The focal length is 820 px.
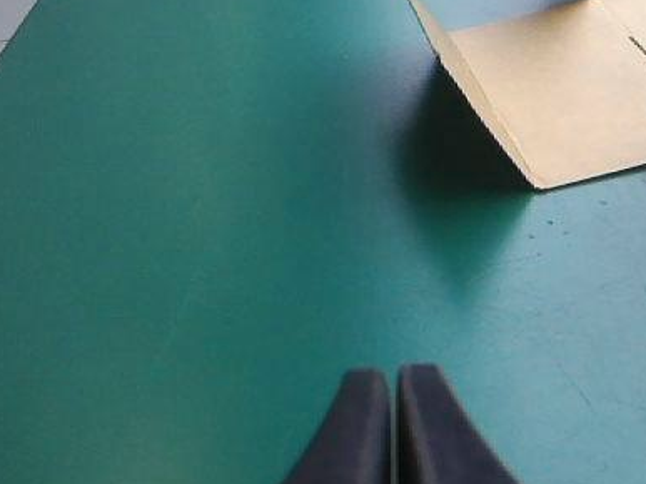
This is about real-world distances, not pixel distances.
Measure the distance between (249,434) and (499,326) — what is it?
112 mm

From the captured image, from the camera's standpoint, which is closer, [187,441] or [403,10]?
[187,441]

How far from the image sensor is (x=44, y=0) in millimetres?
695

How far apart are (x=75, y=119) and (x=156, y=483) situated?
290mm

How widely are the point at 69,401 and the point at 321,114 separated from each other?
223 mm

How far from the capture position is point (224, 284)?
39.9 centimetres

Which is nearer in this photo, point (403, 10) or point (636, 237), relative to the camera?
point (636, 237)

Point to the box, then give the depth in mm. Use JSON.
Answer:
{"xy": [591, 102], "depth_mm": 457}

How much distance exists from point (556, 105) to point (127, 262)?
250 millimetres

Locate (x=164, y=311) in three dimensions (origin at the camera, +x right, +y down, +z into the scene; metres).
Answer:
(-0.073, 0.032, 0.393)

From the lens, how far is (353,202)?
1.406 feet

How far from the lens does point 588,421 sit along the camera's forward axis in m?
0.31

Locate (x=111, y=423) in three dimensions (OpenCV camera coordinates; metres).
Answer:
(-0.086, 0.074, 0.349)

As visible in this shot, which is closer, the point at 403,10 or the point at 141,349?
the point at 141,349

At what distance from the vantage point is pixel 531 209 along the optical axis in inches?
15.71

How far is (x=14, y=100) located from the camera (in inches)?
22.52

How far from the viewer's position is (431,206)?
0.41 m

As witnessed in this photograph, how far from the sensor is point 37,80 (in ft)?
1.93
